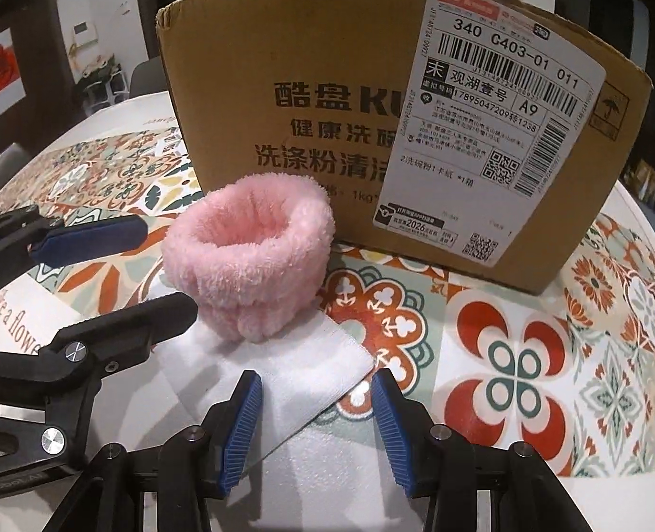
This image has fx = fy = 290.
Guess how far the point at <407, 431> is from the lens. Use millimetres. It's about 74 mm away.
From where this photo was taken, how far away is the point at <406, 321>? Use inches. Depth: 5.6 in.
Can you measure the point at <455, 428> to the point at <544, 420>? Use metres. Straight line: 0.054 m.
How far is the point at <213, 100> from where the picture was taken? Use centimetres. Its depth is about 12.1 cm.
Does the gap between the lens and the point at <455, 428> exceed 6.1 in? no
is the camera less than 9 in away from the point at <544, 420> yes
